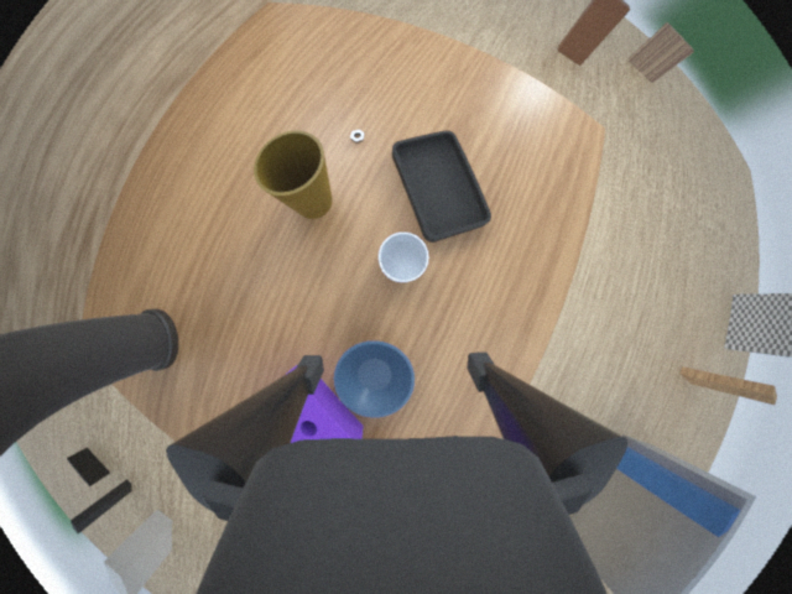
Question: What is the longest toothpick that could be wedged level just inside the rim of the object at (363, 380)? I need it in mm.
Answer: 83

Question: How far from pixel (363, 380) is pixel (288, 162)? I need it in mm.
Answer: 261

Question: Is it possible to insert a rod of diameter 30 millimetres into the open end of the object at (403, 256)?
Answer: Yes

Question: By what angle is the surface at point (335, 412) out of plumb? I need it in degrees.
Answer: 1

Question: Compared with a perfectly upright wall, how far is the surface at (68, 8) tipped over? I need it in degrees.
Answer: 0

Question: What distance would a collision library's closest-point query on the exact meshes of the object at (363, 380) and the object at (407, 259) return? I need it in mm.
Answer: 67

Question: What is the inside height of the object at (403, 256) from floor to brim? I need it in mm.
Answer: 34

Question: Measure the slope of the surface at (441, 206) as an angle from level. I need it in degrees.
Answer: 0

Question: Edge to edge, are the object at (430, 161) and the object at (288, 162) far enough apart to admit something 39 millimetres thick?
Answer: Yes

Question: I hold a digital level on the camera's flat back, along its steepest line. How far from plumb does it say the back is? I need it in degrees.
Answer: 87

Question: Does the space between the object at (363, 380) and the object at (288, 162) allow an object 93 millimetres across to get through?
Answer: Yes

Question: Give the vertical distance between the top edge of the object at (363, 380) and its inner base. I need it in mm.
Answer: 26

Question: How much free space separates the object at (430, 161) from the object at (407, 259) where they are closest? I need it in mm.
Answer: 14

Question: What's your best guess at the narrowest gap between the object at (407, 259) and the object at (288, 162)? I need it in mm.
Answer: 79

